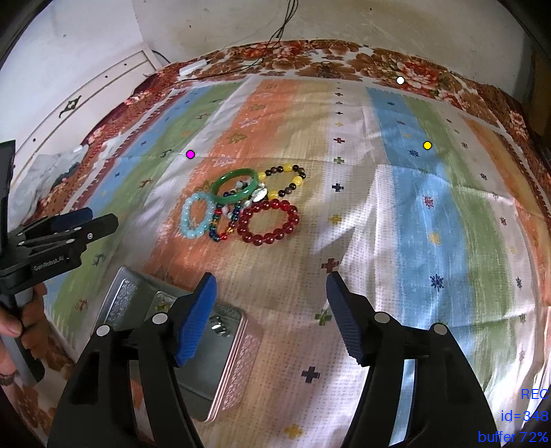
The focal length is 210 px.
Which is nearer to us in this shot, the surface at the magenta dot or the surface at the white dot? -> The surface at the magenta dot
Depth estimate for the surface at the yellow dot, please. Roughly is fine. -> 316 mm
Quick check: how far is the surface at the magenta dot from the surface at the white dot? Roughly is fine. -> 729 mm
